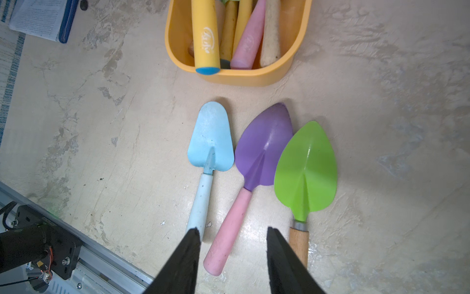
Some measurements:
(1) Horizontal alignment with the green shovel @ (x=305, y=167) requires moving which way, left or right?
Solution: right
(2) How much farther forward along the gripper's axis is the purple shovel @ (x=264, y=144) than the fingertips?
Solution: Around 14.1 centimetres forward.
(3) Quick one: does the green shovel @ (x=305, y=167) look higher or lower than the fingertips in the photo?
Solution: The green shovel @ (x=305, y=167) is higher in the photo.
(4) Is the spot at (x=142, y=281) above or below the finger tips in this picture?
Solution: In the picture, the spot at (x=142, y=281) is below the finger tips.
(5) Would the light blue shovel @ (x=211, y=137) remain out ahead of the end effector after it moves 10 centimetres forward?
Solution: Yes.
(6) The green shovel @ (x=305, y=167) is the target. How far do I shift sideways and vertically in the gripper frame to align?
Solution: You'd move 9.1 centimetres right and 2.9 centimetres down.
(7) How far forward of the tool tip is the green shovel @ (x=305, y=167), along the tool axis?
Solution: It's 11.3 centimetres.
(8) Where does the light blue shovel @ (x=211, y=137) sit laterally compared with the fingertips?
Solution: Maybe 3.3 centimetres left.
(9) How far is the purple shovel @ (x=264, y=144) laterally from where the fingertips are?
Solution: From here, 4.3 centimetres right.
